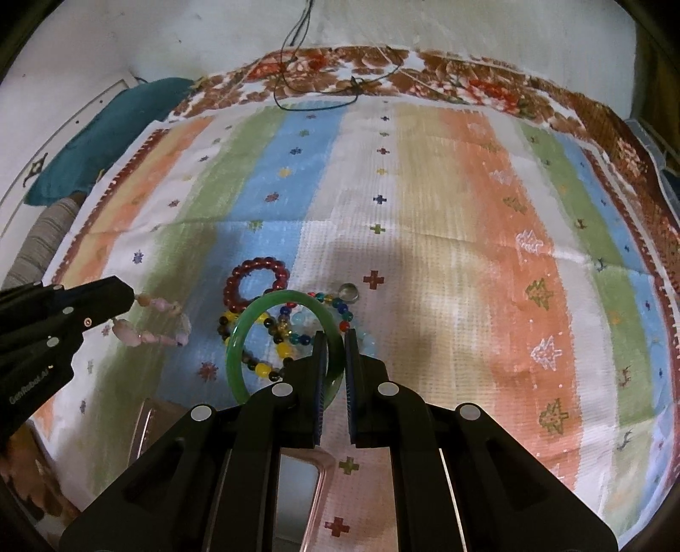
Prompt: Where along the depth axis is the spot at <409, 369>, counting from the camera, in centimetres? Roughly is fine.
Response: 20 centimeters

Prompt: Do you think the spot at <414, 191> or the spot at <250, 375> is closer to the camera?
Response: the spot at <250, 375>

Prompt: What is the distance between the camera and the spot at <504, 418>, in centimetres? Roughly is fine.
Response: 17 centimeters

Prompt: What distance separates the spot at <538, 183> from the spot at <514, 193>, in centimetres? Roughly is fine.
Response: 8 centimeters

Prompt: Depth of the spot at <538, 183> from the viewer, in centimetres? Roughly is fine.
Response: 32 centimeters

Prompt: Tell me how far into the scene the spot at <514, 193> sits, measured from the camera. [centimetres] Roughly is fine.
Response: 31 centimeters

